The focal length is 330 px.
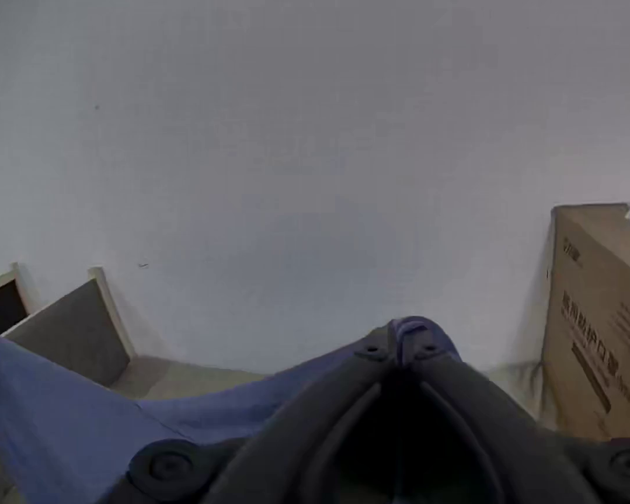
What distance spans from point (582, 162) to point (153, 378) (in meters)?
1.519

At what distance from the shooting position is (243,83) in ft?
2.486

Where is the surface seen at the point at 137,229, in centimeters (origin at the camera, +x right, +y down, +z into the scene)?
(-59.8, -5.1, 103.1)

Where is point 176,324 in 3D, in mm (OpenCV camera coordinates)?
(-503, 267, 1139)

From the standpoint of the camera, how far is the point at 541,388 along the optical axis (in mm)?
737

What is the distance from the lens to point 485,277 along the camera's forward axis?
782 mm

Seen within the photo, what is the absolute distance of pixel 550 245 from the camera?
702 mm

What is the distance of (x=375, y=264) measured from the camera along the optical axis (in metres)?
0.846

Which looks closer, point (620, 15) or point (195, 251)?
point (620, 15)

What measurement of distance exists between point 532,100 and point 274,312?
899mm

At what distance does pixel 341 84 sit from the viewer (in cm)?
69.6

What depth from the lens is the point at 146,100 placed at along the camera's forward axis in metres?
0.851

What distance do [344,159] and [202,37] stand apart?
0.516 meters

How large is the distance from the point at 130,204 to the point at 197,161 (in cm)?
32.7

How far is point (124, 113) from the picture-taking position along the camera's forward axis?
2.914 ft

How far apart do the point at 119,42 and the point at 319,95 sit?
0.713m

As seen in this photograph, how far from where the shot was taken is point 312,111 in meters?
0.739

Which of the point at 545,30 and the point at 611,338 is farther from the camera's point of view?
the point at 545,30

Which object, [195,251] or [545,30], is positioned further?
[195,251]

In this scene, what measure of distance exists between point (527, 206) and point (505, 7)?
0.490 m

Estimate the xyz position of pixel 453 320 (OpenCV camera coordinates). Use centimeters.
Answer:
(37.0, 20.1, 85.3)
